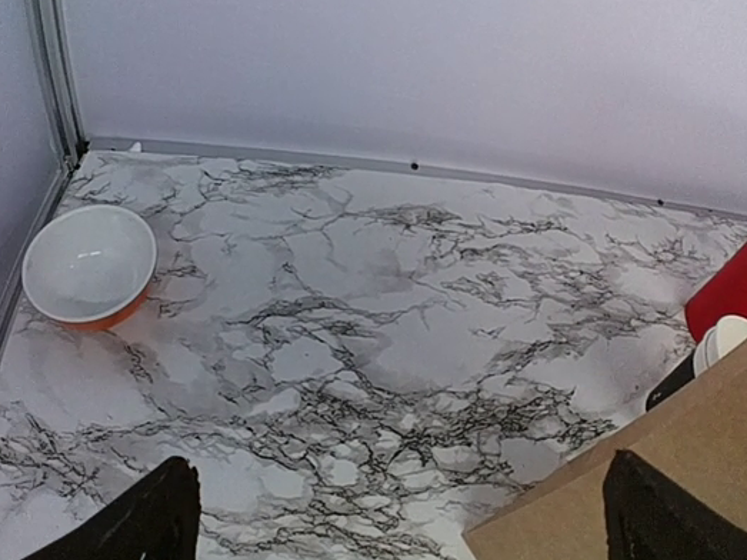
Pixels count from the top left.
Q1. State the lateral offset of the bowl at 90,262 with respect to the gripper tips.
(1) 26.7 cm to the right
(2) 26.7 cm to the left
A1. 2

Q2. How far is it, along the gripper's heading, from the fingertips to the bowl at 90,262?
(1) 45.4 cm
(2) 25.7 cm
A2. 2

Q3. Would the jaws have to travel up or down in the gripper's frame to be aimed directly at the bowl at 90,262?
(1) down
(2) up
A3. 1

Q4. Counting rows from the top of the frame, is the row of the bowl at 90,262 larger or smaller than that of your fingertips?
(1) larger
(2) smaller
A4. 2

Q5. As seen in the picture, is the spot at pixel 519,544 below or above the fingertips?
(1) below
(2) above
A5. 1

